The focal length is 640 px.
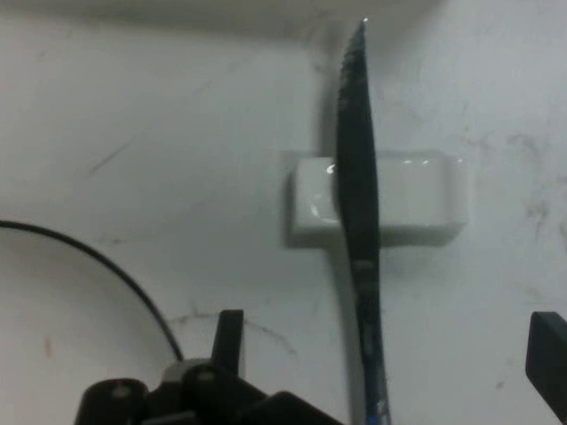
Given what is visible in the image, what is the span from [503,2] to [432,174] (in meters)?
0.101

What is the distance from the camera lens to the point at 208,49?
0.304m

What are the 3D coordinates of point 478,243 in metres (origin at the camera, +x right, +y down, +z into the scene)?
(0.085, 0.014, 0.282)

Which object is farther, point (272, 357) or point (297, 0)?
point (297, 0)

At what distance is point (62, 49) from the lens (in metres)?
0.304

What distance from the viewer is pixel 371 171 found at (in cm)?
26.8

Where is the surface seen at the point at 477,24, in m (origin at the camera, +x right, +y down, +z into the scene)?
(0.092, -0.089, 0.306)

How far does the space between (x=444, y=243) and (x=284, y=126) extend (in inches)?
3.52

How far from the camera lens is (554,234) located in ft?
0.929

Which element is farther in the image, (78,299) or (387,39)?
(387,39)

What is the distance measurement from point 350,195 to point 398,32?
92mm

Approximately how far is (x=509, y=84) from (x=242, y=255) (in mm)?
146

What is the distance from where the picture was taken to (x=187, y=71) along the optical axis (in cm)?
30.1

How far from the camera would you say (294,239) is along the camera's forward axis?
282 millimetres

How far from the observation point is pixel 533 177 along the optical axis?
0.289 meters

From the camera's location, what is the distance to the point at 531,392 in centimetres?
26.8

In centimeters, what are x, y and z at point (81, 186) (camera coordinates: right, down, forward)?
(-9.0, -1.2, 28.8)

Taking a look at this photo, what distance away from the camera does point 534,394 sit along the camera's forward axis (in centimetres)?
26.8

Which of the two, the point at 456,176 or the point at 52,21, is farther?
the point at 52,21

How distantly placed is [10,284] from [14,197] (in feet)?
0.130
